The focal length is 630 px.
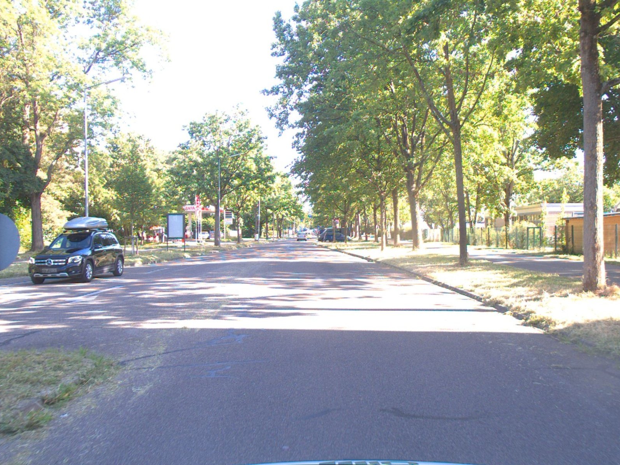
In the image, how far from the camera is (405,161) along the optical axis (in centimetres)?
3517

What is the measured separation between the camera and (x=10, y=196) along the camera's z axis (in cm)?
3756

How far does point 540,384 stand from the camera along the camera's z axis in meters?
6.19

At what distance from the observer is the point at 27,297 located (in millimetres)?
15851

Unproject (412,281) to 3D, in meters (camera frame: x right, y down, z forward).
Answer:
(3.23, 1.45, 19.54)

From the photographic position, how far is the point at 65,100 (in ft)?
131

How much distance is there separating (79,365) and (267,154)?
60609 millimetres

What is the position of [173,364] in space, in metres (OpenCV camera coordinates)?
(-1.56, 1.44, 7.23)

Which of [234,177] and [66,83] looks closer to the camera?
[66,83]

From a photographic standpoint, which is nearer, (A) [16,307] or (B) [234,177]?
(A) [16,307]

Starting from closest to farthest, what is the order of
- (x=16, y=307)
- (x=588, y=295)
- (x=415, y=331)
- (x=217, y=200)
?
1. (x=415, y=331)
2. (x=588, y=295)
3. (x=16, y=307)
4. (x=217, y=200)

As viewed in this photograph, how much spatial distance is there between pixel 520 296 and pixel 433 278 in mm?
6986

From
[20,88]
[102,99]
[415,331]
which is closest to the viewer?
[415,331]

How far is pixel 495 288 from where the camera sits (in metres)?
14.6

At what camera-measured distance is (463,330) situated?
9.67 meters

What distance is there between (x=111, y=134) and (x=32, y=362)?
38.4m

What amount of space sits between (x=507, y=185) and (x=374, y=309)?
4009cm

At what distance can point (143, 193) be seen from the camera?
37963 mm

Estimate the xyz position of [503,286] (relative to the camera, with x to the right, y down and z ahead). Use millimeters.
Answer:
(4754, 1261, 15188)

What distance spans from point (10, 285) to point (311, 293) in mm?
11034

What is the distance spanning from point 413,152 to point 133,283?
2072 centimetres

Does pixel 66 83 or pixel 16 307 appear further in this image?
pixel 66 83

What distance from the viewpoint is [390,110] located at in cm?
3255
